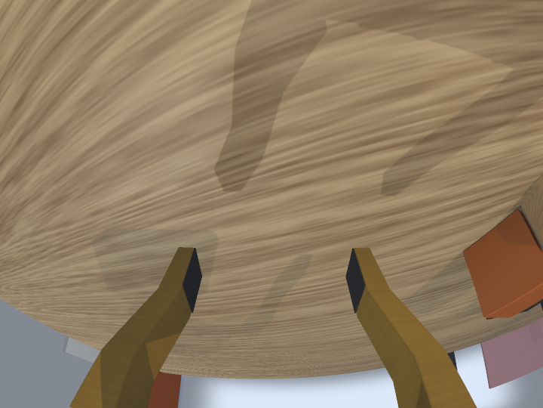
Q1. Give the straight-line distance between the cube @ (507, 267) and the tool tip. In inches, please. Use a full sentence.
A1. The gap from the gripper tips to the cube @ (507, 267) is around 6.3 inches.

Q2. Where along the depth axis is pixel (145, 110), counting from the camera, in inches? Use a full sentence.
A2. The camera is separated from pixel (145, 110) by 4.0 inches.

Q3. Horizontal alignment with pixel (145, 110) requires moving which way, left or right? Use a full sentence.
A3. Relative to my fingers, pixel (145, 110) is on my left.

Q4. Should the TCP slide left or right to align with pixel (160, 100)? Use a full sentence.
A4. Relative to the gripper, pixel (160, 100) is on the left.

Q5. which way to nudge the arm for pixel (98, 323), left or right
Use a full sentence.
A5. Compared with the jaws, pixel (98, 323) is off to the left.

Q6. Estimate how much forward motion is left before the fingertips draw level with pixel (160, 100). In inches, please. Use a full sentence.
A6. The gripper's remaining advance to be level with pixel (160, 100) is 0.5 inches.

